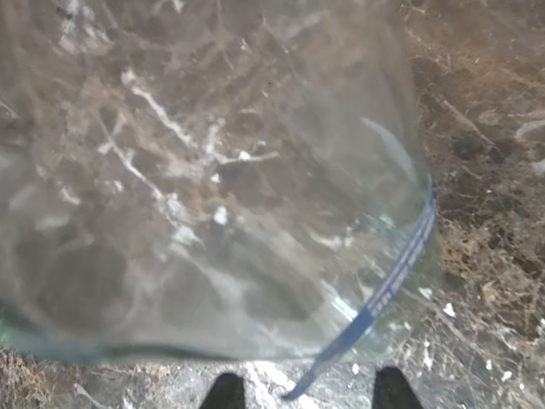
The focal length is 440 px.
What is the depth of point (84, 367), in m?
0.264
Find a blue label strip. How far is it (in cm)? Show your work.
Pixel: (425, 224)
Opposite edges: (307, 390), (435, 210)
Span in the image = √((435 - 307)² + (390 - 210)²) = 221 px
True span ≈ 10.1 cm
Depth = focal length · true span / span in the image = 440 · 10.1 / 221 = 20.1 cm
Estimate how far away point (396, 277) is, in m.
0.209
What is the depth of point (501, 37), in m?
0.216
